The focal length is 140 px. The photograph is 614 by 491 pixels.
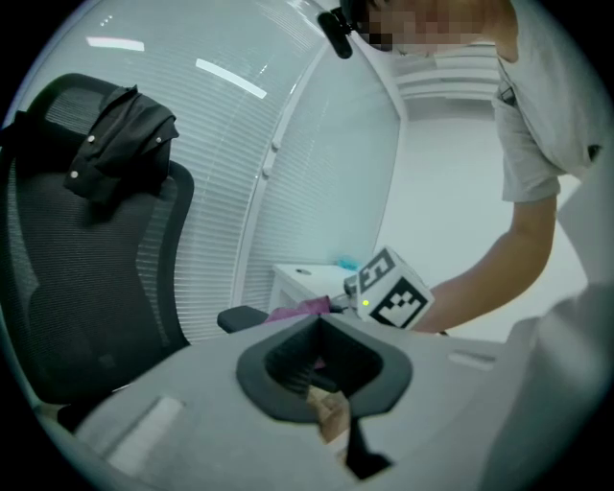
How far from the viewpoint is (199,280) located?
16.53 inches

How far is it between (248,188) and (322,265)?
1.788 feet

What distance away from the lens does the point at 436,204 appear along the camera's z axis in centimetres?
104.6

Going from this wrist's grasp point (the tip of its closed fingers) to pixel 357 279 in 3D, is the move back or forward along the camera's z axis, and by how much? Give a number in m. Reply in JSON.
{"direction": "forward", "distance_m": 0.079}

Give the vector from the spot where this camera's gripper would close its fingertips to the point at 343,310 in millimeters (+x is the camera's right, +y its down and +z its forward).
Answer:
(36, 42, 88)

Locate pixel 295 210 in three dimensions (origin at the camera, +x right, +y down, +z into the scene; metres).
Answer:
(-0.081, -0.153, 0.629)

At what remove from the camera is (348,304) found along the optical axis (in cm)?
19.9

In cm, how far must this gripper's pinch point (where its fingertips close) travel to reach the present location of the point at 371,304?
5.3

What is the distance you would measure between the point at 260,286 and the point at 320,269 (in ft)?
0.955

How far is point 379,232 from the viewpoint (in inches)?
51.34

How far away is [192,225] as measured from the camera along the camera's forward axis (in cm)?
37.7

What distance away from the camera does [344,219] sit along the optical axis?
0.886 m

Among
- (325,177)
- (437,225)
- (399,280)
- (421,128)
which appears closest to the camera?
(399,280)

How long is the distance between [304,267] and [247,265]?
254 mm

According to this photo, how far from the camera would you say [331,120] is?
619 mm

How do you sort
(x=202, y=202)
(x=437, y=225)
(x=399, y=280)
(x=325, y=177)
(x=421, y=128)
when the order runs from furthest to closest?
(x=421, y=128) → (x=437, y=225) → (x=325, y=177) → (x=202, y=202) → (x=399, y=280)

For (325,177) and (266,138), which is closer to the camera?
(266,138)

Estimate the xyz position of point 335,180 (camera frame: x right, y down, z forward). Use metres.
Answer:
(0.119, -0.351, 0.748)

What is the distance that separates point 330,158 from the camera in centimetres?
68.6

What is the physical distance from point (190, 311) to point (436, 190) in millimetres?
1872

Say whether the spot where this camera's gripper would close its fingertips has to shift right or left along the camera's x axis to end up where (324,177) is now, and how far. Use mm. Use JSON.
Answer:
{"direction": "right", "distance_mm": 49}

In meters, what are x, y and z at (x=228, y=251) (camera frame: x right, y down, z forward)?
(-0.304, 0.024, 0.477)

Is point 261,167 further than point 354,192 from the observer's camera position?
No

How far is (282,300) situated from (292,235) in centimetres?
28.6

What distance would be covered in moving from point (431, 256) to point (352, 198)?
869 mm

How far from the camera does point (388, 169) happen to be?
1.150m

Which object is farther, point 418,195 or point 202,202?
point 418,195
